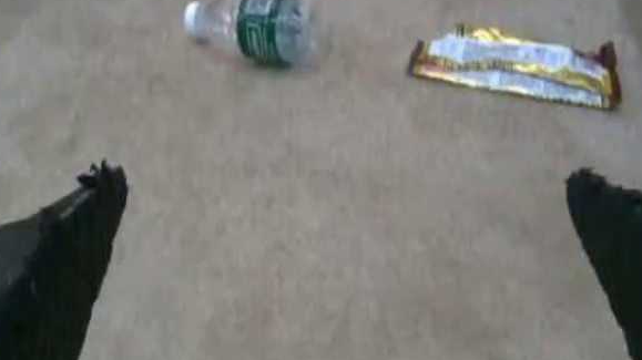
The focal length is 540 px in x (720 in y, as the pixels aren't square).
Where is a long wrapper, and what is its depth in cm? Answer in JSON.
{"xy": [481, 58], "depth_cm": 56.7}
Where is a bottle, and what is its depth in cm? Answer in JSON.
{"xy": [264, 24], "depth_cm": 58.0}
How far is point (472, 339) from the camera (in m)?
0.387
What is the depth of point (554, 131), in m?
0.501
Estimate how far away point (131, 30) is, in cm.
71.5
